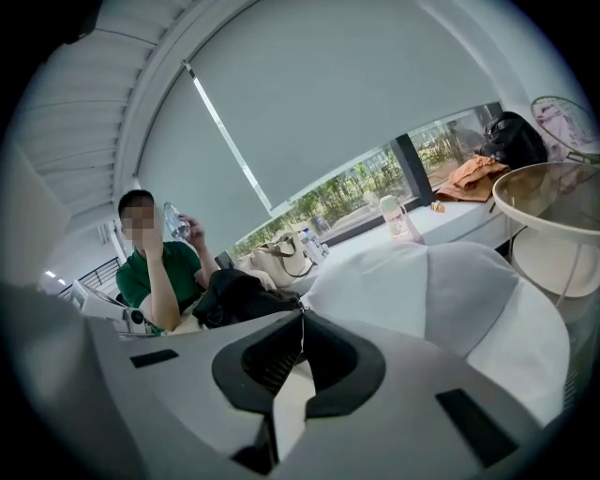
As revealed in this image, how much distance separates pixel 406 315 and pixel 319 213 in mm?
971

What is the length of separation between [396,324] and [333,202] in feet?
3.143

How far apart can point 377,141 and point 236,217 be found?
97.9cm

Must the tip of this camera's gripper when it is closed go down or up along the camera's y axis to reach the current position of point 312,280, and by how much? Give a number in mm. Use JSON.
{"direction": "down", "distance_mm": 148}

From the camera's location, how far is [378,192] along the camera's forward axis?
0.946m

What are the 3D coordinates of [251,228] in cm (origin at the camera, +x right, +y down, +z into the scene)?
(-35.5, -9.3, 94.9)

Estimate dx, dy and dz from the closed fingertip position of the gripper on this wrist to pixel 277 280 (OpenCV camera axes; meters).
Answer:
(-0.131, 0.166, 0.660)

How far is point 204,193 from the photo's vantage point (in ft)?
3.139

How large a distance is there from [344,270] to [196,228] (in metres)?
0.606

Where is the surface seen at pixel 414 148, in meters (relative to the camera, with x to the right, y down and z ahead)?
(0.579, -0.482, 0.539)

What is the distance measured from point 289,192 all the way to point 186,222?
1.784 ft

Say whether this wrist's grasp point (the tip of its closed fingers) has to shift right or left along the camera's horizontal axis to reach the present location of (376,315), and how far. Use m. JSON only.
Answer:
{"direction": "right", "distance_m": 0.254}

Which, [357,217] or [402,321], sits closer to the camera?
[402,321]

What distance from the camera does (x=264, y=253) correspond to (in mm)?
793

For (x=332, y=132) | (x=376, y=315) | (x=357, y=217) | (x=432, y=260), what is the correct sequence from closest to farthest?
(x=432, y=260) → (x=376, y=315) → (x=332, y=132) → (x=357, y=217)

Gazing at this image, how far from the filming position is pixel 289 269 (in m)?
0.781

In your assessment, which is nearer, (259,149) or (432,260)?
(432,260)

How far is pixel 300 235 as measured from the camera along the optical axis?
775mm

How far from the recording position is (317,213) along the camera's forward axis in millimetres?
1185

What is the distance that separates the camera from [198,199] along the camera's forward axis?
0.997m

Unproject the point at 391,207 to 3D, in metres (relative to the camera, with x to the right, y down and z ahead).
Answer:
(0.370, -0.142, 0.527)

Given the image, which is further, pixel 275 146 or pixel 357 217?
pixel 357 217

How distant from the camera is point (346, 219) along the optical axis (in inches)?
44.16

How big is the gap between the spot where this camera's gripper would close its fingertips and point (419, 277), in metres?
0.438

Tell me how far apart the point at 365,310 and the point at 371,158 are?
950mm

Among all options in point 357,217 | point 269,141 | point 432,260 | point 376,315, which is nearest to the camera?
point 432,260

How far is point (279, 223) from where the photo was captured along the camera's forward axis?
1307 millimetres
